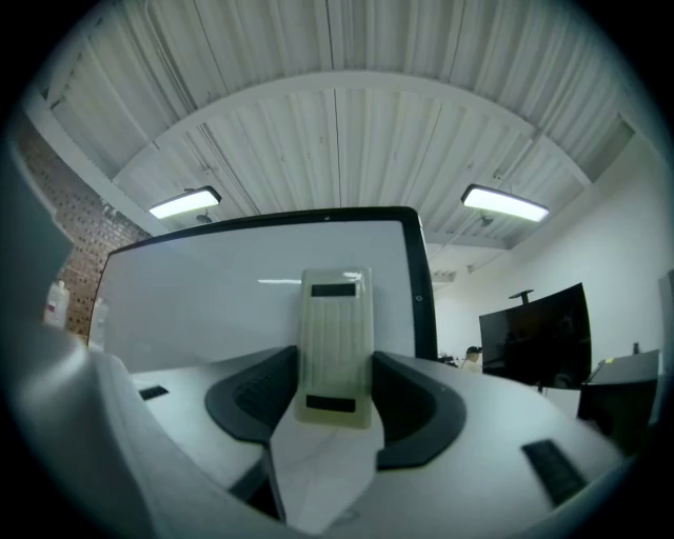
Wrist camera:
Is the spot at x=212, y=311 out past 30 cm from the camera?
No
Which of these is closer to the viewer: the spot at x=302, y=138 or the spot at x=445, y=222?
The spot at x=302, y=138
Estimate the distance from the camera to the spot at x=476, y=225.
~183 cm
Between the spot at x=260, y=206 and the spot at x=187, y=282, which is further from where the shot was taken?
The spot at x=260, y=206
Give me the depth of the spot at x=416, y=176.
~133 cm
